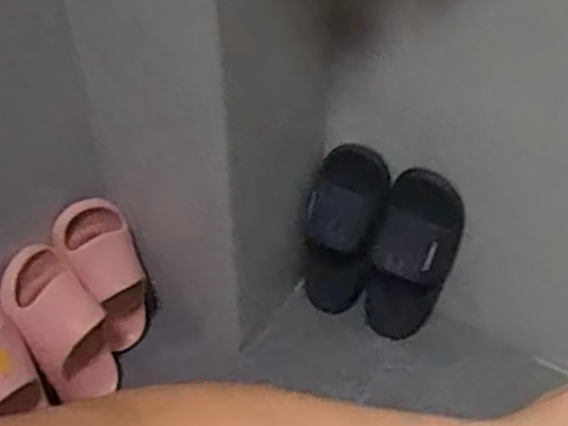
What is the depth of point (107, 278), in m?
0.95
